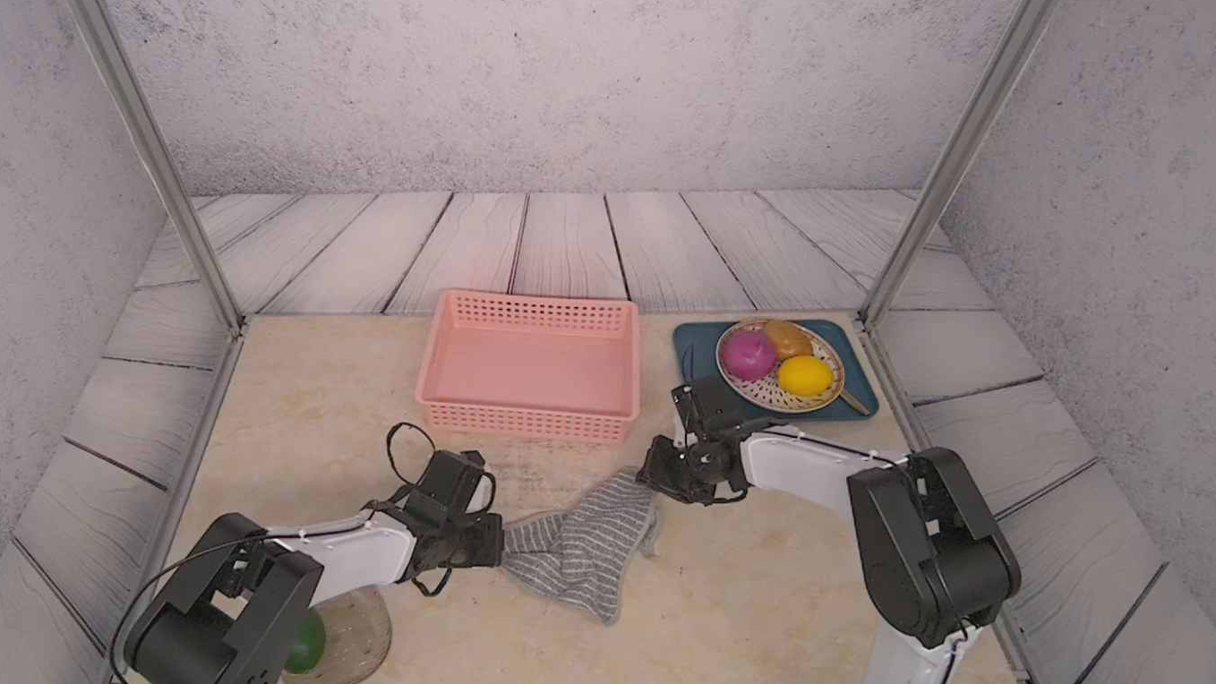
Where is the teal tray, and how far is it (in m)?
(696, 344), 1.176 m
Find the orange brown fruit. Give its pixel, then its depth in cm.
(788, 339), 111.5 cm
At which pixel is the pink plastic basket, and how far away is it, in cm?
(565, 354), 118.0 cm
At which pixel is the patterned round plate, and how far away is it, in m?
(778, 400), 1.095 m
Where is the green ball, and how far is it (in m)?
(303, 654), 0.802 m
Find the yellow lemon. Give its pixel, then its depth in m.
(800, 375), 1.093 m
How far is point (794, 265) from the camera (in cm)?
119.4
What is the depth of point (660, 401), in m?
1.107
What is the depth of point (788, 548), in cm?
94.8
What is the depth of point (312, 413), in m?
1.106
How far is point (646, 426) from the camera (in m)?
1.083
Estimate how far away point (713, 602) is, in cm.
89.3
